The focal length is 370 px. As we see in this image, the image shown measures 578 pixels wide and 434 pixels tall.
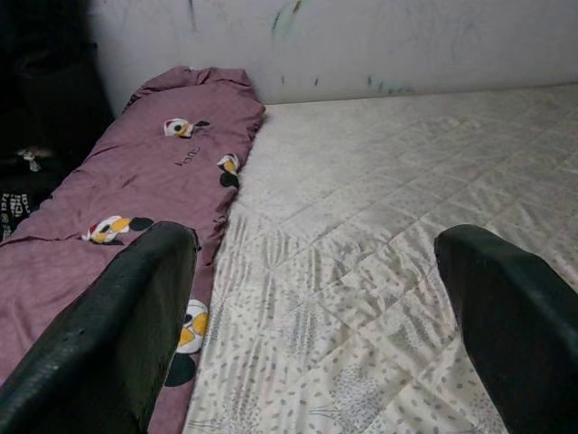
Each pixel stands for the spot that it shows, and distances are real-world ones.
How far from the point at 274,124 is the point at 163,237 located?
3.719ft

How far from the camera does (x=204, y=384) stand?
0.48 metres

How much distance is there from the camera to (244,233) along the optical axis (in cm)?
72.9

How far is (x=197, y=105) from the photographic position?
1173 mm

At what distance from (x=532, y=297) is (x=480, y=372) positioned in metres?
0.03

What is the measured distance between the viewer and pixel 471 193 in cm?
76.7

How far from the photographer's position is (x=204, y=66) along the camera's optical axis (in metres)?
1.29

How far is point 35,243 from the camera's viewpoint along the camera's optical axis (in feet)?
2.46

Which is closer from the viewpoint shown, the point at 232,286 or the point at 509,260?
the point at 509,260

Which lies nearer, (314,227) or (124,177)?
(314,227)

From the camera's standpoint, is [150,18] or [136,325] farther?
[150,18]

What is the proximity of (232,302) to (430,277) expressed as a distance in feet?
1.05

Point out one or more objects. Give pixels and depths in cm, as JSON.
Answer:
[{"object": "mattress", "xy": [379, 245], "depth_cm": 66.3}]

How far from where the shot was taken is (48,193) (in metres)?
1.16

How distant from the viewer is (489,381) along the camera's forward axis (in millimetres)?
80

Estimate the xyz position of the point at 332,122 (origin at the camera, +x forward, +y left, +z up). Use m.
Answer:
(1.142, -0.134, 0.287)

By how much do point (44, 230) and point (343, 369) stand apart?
68.8 centimetres

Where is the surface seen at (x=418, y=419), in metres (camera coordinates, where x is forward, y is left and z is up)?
(0.417, -0.146, -0.232)
